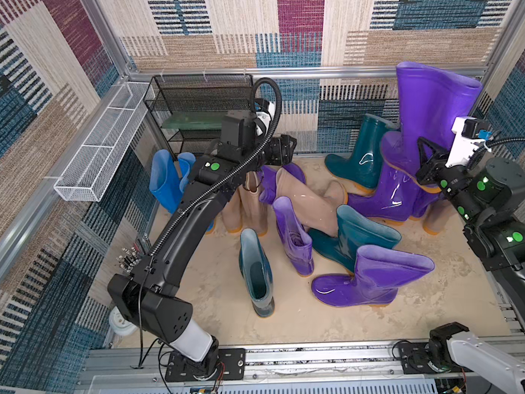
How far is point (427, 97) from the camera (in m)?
0.550
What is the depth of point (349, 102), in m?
1.088
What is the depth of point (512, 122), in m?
0.881
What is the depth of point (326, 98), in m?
1.069
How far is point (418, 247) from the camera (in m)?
0.960
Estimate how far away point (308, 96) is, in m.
1.063
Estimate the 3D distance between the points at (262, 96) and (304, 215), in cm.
48.0
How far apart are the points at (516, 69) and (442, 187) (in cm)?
60.9
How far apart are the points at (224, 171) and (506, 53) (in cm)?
96.3
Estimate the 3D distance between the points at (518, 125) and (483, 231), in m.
0.587
